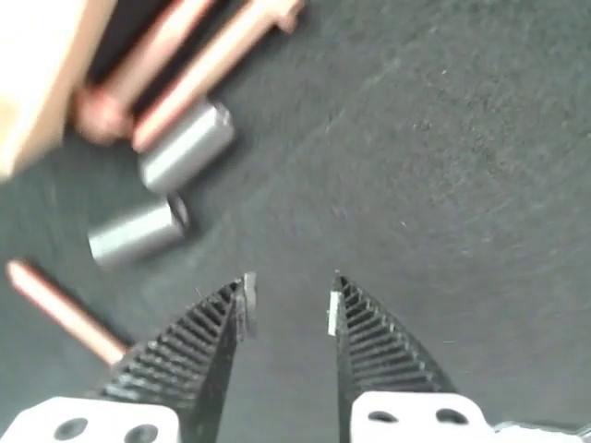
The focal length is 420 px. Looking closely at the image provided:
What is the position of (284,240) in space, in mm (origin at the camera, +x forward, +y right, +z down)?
(160, -1, 9)

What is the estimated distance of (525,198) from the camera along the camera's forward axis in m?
0.160

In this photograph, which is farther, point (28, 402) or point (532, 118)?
point (28, 402)

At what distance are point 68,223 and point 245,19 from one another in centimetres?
9.3

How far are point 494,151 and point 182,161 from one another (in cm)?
10.8

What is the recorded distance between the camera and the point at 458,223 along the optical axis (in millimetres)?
163

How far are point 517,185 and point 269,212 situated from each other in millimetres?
93

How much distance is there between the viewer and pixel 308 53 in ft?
0.412

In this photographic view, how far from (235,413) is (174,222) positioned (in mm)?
117

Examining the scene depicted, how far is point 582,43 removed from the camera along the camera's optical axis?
0.131 meters

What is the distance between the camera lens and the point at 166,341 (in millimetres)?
93

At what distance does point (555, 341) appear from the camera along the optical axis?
208 millimetres

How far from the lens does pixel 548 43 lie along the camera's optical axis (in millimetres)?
130

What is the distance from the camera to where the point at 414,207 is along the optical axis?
157 millimetres

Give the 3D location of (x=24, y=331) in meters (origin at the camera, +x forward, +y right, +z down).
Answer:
(0.174, -0.108, 0.048)

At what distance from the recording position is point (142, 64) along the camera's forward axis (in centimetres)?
12.5

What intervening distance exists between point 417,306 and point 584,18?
120mm

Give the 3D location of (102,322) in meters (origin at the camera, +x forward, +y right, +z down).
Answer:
(0.175, -0.077, 0.044)

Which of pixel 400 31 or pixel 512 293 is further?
pixel 512 293

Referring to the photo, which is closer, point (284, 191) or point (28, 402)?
point (284, 191)
